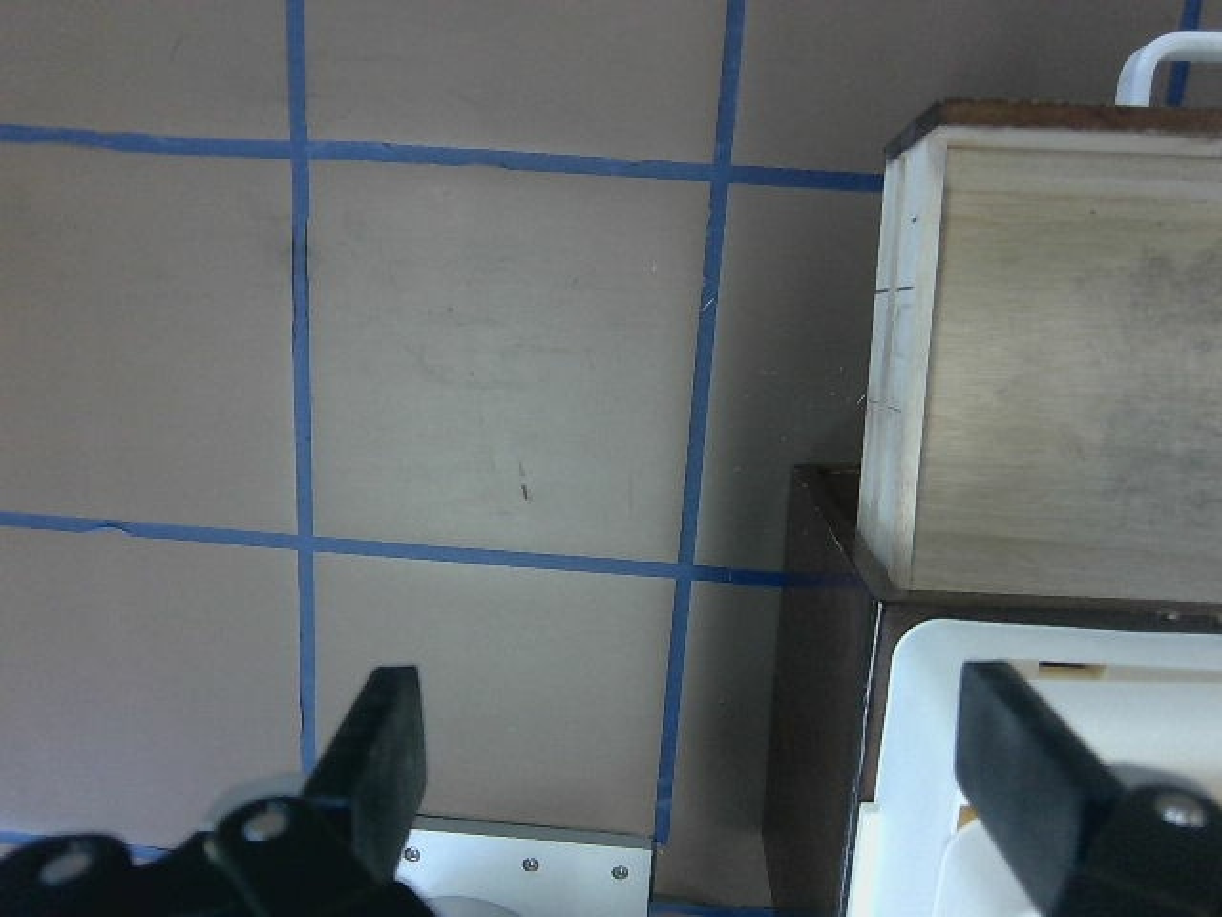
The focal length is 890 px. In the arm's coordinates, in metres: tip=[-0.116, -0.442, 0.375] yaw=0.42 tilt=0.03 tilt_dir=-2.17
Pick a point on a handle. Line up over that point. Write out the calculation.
Handle: at (1180, 46)
Going straight down, the gripper lands at: (678, 378)
Gap right in the picture ≈ 0.191 m
Gap up in the picture ≈ 0.146 m
Picture right, in the arm's axes = (cos(yaw), sin(yaw)) = (cos(0.42), sin(0.42)) = (0.913, 0.408)
Picture up, in the arm's axes = (-sin(yaw), cos(yaw)) = (-0.408, 0.913)
Move = gap right × picture right + gap up × picture up = 0.191 × (0.913, 0.408) + 0.146 × (-0.408, 0.913) = (0.115, 0.211) m
New position = tip + move = (-0.116, -0.442) + (0.115, 0.211) = (-0.001, -0.231) m
Distance to move = √(0.115² + 0.211²) = 0.240 m
Lined up already (within 0.02 m)? 0.240 ≥ 0.02, so no
